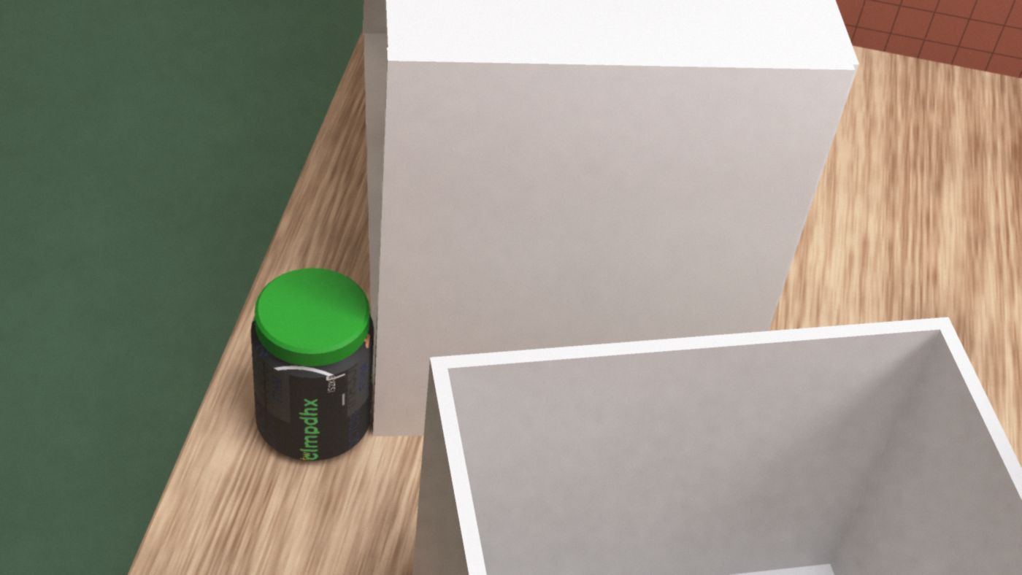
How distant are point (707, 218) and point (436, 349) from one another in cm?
17.8

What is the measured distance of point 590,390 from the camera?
0.720m

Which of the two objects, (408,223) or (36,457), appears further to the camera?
(36,457)

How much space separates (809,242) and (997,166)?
0.189 meters

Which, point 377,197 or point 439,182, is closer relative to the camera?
point 439,182

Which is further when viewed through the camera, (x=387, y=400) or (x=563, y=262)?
(x=387, y=400)

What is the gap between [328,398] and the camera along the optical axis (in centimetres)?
86.3

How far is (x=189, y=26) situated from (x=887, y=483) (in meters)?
1.641

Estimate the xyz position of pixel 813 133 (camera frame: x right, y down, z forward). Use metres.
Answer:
(0.156, -0.079, 0.766)

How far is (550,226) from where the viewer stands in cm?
80.2

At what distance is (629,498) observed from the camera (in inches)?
31.47

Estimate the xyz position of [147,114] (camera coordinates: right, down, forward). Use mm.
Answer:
(-507, -242, 2077)

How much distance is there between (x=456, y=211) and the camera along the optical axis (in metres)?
0.787

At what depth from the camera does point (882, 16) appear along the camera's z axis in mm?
1217

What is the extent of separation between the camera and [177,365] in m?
1.785

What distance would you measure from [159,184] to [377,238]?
3.388 feet

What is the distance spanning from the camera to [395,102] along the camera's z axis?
2.387ft
